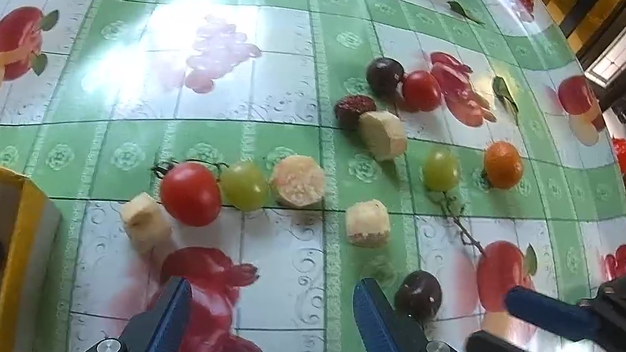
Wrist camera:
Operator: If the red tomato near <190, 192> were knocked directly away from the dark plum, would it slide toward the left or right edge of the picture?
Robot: Left.
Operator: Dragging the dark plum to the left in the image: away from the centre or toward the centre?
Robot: Toward the centre.
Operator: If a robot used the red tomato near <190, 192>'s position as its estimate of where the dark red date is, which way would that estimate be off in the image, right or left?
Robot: Left.
